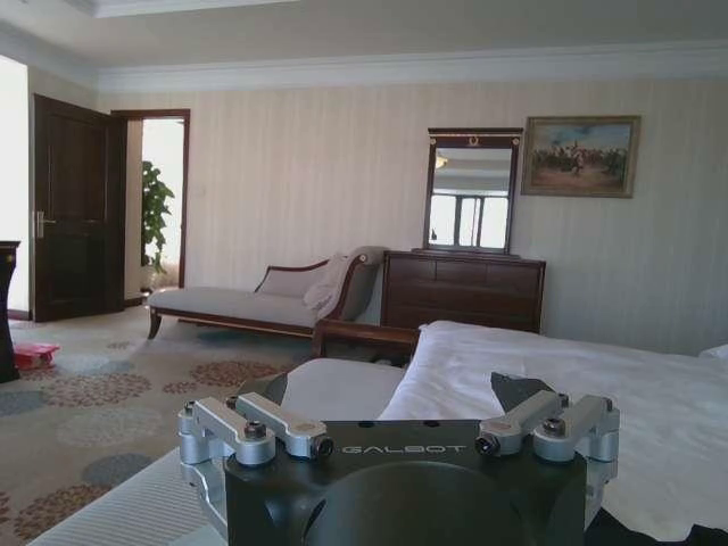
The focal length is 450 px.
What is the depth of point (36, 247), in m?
3.847
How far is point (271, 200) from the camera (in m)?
4.081
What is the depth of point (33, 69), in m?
3.867
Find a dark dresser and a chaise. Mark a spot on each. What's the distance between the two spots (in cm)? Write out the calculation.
Dark dresser: pixel (473, 289), depth ~ 321.1 cm
Chaise: pixel (330, 289), depth ~ 338.3 cm
Gap in the image plane ~ 103.9 cm
Depth gap = 338.3 - 321.1 = 17.2 cm
Total distance = sqrt(gap in the image plane**2 + depth gap**2) = sqrt(103.9**2 + 17.2**2) = 105.3 cm
